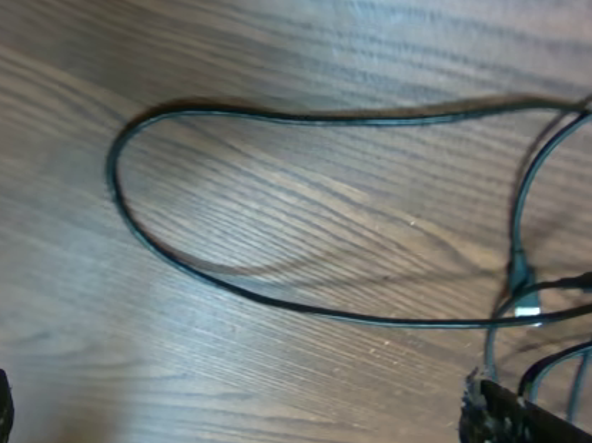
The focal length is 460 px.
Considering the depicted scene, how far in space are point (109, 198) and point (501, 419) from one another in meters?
0.213

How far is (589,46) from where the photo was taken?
233 millimetres

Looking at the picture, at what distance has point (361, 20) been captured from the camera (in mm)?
215

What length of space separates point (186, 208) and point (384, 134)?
0.110 meters

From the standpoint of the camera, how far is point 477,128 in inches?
9.66

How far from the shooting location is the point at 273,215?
0.839 ft

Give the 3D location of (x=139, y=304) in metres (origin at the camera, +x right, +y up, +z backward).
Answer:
(-0.096, -0.051, -0.275)

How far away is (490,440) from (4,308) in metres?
0.280

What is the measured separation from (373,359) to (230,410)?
0.353 feet

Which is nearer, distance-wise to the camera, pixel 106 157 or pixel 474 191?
pixel 106 157

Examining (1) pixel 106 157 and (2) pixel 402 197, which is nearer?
(1) pixel 106 157

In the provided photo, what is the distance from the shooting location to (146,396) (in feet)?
1.021

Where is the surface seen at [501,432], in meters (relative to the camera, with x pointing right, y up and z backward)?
(0.036, -0.037, -0.085)

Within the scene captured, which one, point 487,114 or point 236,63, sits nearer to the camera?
point 236,63

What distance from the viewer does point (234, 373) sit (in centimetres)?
30.8

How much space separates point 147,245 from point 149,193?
0.104ft

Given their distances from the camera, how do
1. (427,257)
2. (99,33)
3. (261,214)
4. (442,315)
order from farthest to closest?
(442,315) → (427,257) → (261,214) → (99,33)

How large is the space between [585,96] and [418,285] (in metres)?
0.128

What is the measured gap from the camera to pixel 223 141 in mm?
233

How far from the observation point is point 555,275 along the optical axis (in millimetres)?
294

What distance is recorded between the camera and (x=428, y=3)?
0.708 ft

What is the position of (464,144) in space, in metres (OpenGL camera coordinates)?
(0.085, 0.039, -0.249)

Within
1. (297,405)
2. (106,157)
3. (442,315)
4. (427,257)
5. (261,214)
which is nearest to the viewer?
(106,157)
